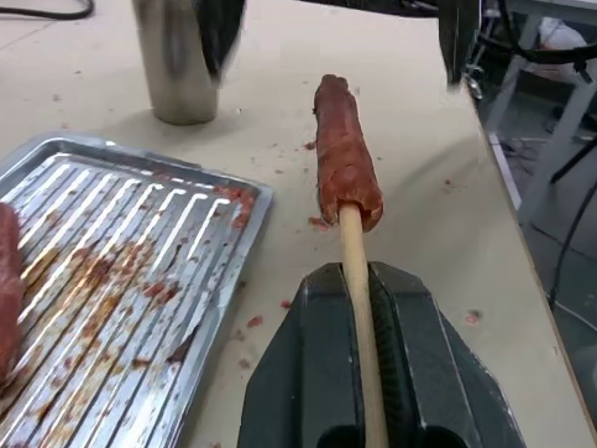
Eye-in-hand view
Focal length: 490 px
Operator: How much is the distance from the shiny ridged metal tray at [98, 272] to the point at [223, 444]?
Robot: 4.1 inches
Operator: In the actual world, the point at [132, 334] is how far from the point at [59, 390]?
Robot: 1.3 inches
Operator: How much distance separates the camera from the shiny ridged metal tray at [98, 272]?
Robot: 8.8 inches
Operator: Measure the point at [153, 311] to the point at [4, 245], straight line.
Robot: 2.8 inches
